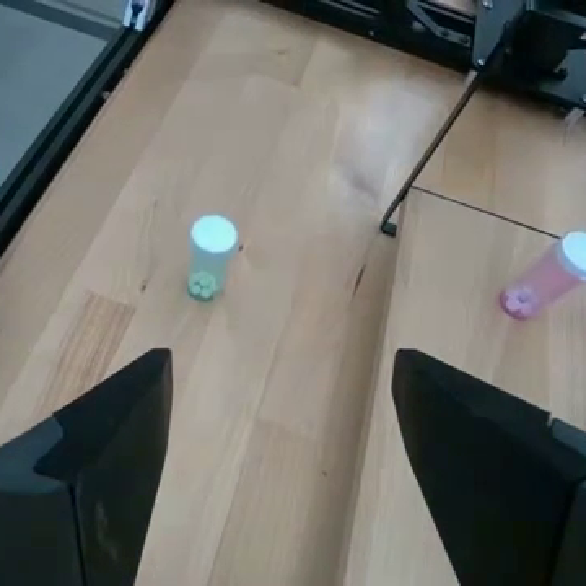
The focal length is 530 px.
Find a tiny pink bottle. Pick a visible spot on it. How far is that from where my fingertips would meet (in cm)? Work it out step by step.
Where the fingertips would meet: pixel (288, 382), depth: about 10.9 cm
Tiny pink bottle: pixel (570, 266), depth: about 28.4 cm
Ahead = object depth - fingertip depth = 28.4 - 10.9 = 17.5 cm
Right of the fingertips: about 17.0 cm
Down from the fingertips: about -3.2 cm
Total distance = sqrt(ahead^2 + right^2 + down^2) = sqrt(17.5^2 + 17.0^2 + (-3.2)^2) = 24.6 cm
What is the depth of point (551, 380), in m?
0.315
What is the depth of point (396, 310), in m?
0.323
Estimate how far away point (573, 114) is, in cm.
51.4
